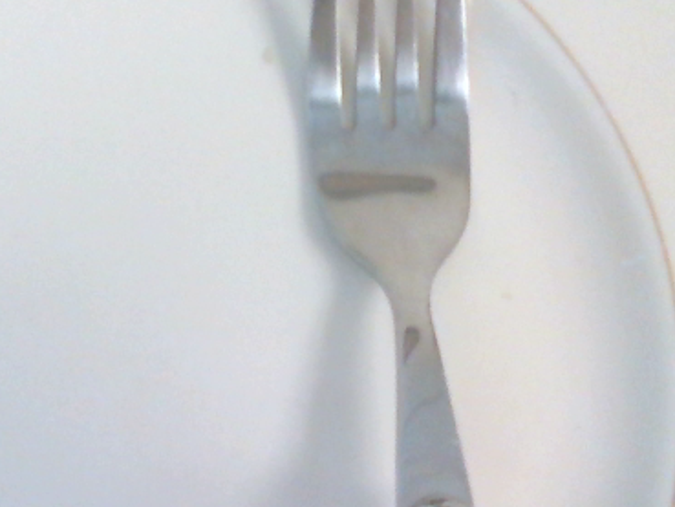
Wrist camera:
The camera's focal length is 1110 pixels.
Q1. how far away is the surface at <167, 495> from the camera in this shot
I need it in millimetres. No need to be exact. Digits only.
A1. 178

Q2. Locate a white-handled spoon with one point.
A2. Not found

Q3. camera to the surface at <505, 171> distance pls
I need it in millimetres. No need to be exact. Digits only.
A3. 189

